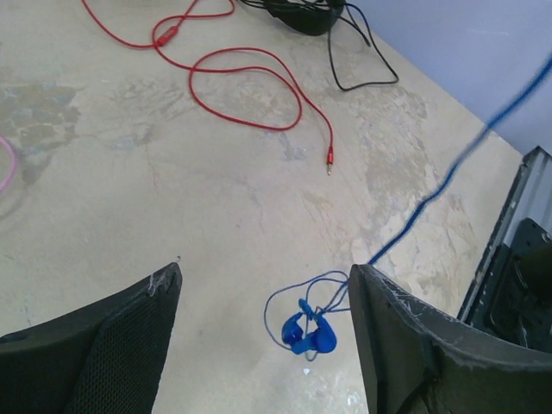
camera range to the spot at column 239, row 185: 37 cm.
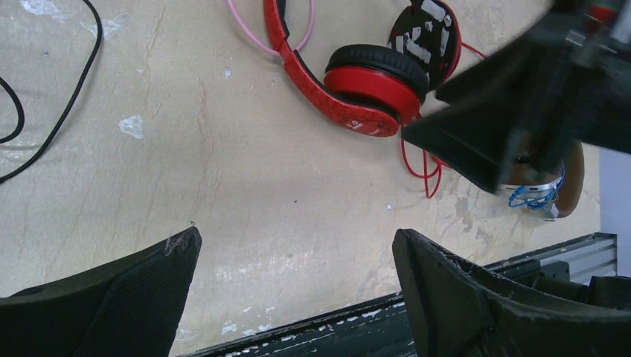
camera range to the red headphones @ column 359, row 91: 25 cm.
